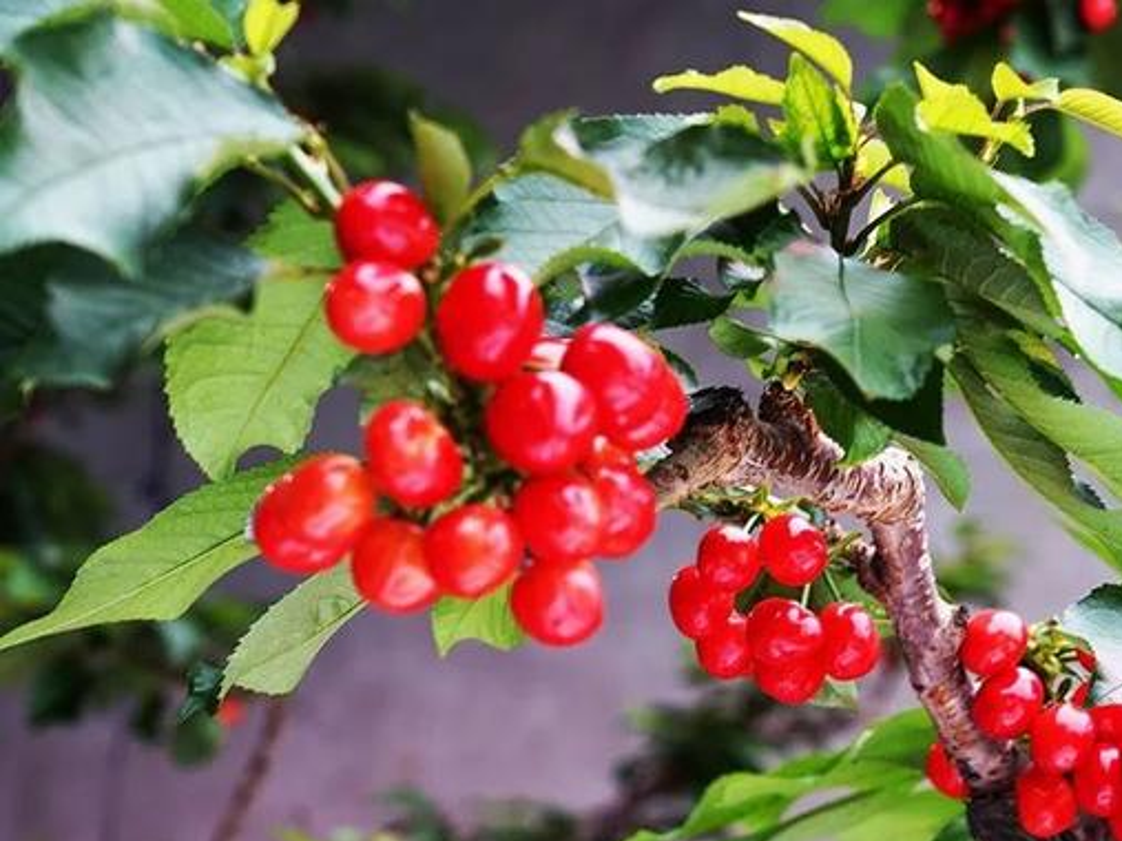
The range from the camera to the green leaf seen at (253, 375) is fifty-three centimetres.
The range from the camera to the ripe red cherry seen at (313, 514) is forty-six centimetres.
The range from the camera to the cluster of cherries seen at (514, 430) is forty-seven centimetres.
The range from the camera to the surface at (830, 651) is sixty-four centimetres.
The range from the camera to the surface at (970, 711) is sixty-six centimetres.
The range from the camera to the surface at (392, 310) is forty-seven centimetres.
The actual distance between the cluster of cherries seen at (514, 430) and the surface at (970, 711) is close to twenty-two centimetres.
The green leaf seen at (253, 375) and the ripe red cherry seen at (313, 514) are eight centimetres apart.
